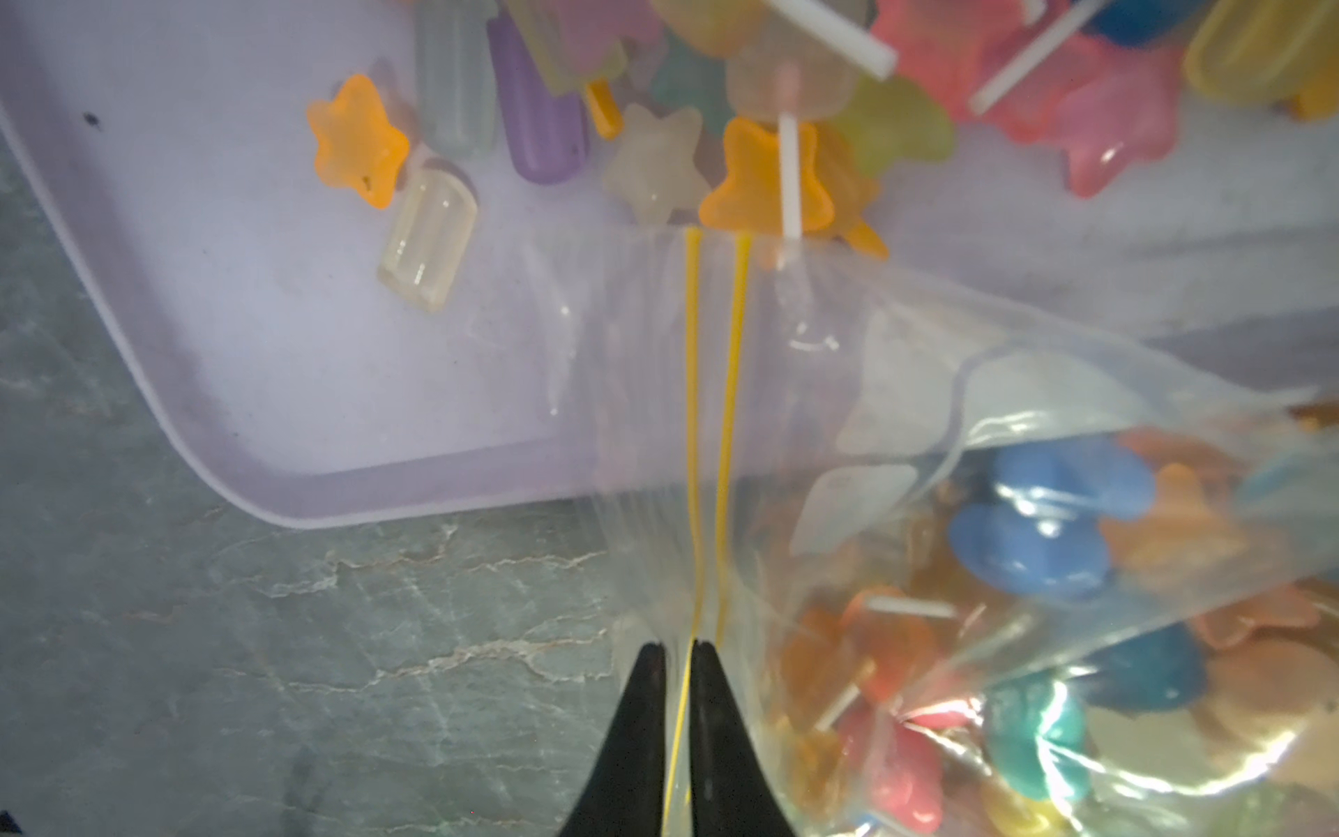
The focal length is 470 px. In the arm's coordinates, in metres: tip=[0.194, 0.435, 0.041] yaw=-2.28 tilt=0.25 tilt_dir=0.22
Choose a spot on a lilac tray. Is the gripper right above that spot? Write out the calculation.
Lilac tray: at (346, 408)
Spot straight below the gripper: (695, 589)
Offset right in the picture ≈ -0.094 m
Offset up in the picture ≈ 0.039 m
Picture right, in the arm's axes = (cos(yaw), sin(yaw)) = (cos(-2.28), sin(-2.28)) = (-0.651, -0.759)
Picture up, in the arm's axes = (-sin(yaw), cos(yaw)) = (0.759, -0.651)
Move = offset right · picture right + offset up · picture up = -0.094 · (-0.651, -0.759) + 0.039 · (0.759, -0.651) = (0.091, 0.046) m
Target = tip + move = (0.194, 0.435) + (0.091, 0.046) = (0.285, 0.481) m
Length of the move = √(0.091² + 0.046²) = 0.102 m
Lined up (within 0.02 m)? 0.102 ≥ 0.02, so no
